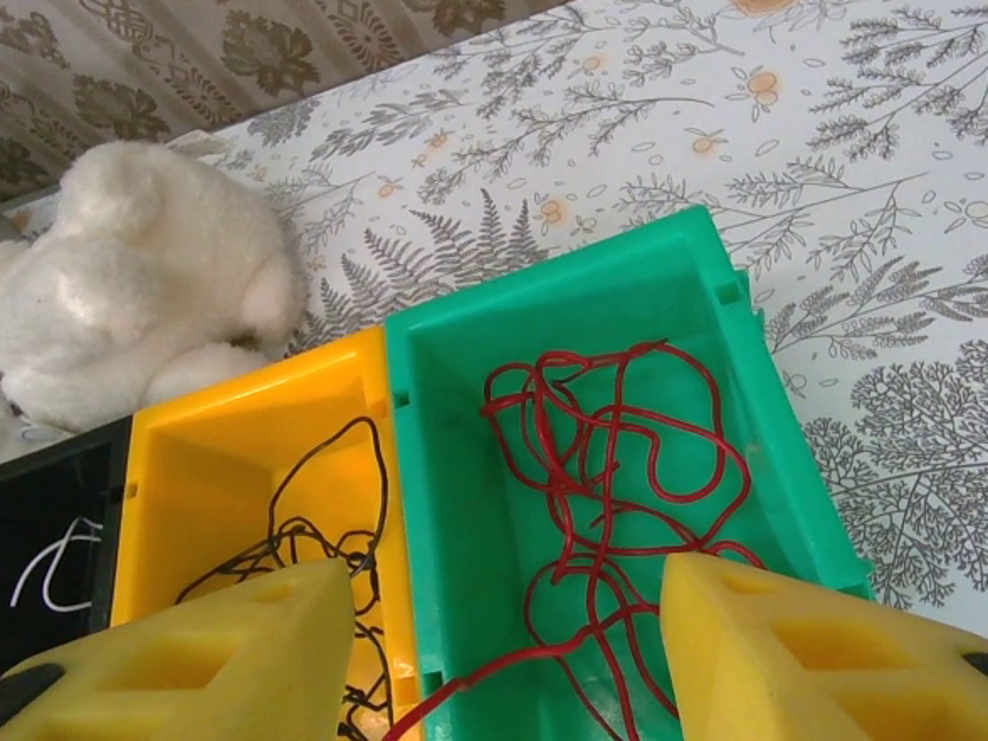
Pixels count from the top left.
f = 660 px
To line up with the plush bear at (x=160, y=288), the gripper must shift left.
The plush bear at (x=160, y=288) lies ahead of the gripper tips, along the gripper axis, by 7.6 inches.
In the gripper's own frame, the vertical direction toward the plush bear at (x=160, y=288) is down.
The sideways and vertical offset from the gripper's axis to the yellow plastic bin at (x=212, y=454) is 5.0 inches left and 3.9 inches down.
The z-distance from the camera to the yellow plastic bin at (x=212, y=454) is 11.5 inches.
